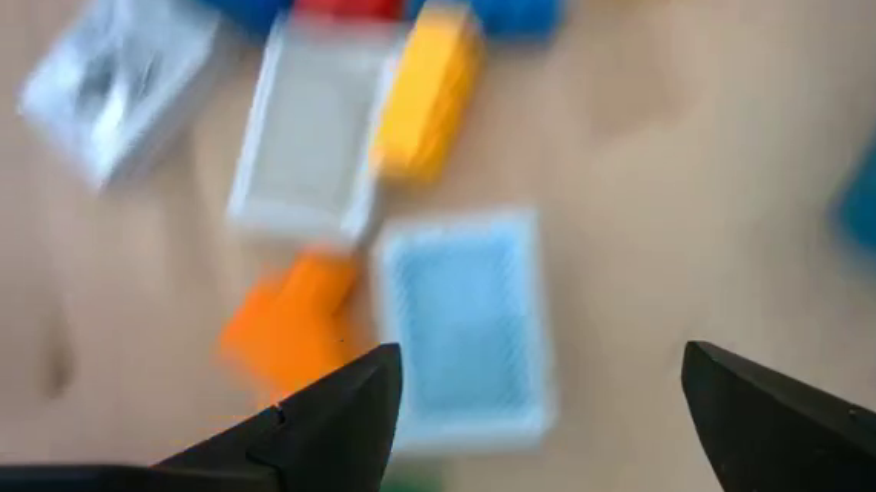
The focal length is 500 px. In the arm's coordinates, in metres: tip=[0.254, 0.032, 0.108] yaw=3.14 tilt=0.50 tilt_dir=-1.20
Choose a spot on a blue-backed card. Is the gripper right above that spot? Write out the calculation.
Blue-backed card: pixel (459, 328)
Going straight down, the gripper lands at: (567, 346)
Error right in the picture: about -0.043 m
Error up in the picture: about 0.008 m
Picture right, in the arm's axes = (cos(yaw), sin(yaw)) = (cos(3.14), sin(3.14)) = (-1.000, 0.002)
Picture up, in the arm's axes = (-sin(yaw), cos(yaw)) = (-0.002, -1.000)
Move = error right * picture right + error up * picture up = -0.043 * (-1.000, 0.002) + 0.008 * (-0.002, -1.000) = (0.043, -0.008) m
Target = tip + move = (0.254, 0.032) + (0.043, -0.008) = (0.297, 0.024) m
Length of the move = sqrt(0.043^2 + (-0.008)^2) = 0.044 m
Lined up (within 0.02 m)? 0.044 >= 0.02, so no
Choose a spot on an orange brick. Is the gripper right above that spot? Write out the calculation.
Orange brick: pixel (292, 328)
Going straight down, the gripper lands at: (567, 346)
Error right in the picture: about -0.111 m
Error up in the picture: about 0.008 m
Picture right, in the arm's axes = (cos(yaw), sin(yaw)) = (cos(3.14), sin(3.14)) = (-1.000, 0.002)
Picture up, in the arm's axes = (-sin(yaw), cos(yaw)) = (-0.002, -1.000)
Move = error right * picture right + error up * picture up = -0.111 * (-1.000, 0.002) + 0.008 * (-0.002, -1.000) = (0.111, -0.008) m
Target = tip + move = (0.254, 0.032) + (0.111, -0.008) = (0.365, 0.024) m
Length of the move = sqrt(0.111^2 + (-0.008)^2) = 0.111 m
Lined up (within 0.02 m)? 0.111 >= 0.02, so no
